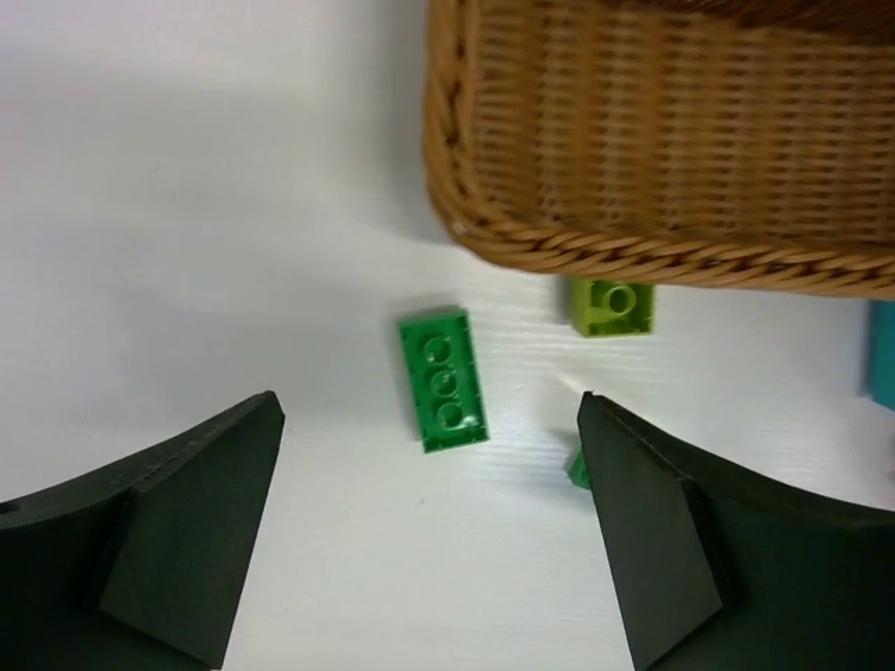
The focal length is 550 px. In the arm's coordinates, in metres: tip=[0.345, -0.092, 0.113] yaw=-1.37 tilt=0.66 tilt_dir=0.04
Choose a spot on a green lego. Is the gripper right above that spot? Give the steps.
Green lego: pixel (437, 341)
Where the gripper would land: (408, 330)
Error right in the picture ≈ 0.012 m
Error up in the picture ≈ -0.006 m
Picture right, in the arm's axes = (cos(yaw), sin(yaw)) = (cos(-1.37), sin(-1.37)) = (0.199, -0.980)
Picture up, in the arm's axes = (-sin(yaw), cos(yaw)) = (0.980, 0.199)
Move = error right · picture right + error up · picture up = 0.012 · (0.199, -0.980) + (-0.006) · (0.980, 0.199) = (-0.003, -0.013) m
Target = tip + move = (0.345, -0.092) + (-0.003, -0.013) = (0.342, -0.105) m
Length of the move = √((-0.003)² + (-0.013)²) = 0.013 m
Lined up (within 0.02 m)? 0.013 < 0.02, so yes
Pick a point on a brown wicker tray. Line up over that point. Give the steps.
Brown wicker tray: pixel (635, 146)
Where the gripper would land: (408, 330)
Error right in the picture ≈ 0.098 m
Error up in the picture ≈ 0.078 m
Picture right, in the arm's axes = (cos(yaw), sin(yaw)) = (cos(-1.37), sin(-1.37)) = (0.199, -0.980)
Picture up, in the arm's axes = (-sin(yaw), cos(yaw)) = (0.980, 0.199)
Move = error right · picture right + error up · picture up = 0.098 · (0.199, -0.980) + 0.078 · (0.980, 0.199) = (0.096, -0.081) m
Target = tip + move = (0.345, -0.092) + (0.096, -0.081) = (0.441, -0.173) m
Length of the move = √(0.096² + (-0.081)²) = 0.126 m
Already lined up (within 0.02 m)? 0.126 ≥ 0.02, so no
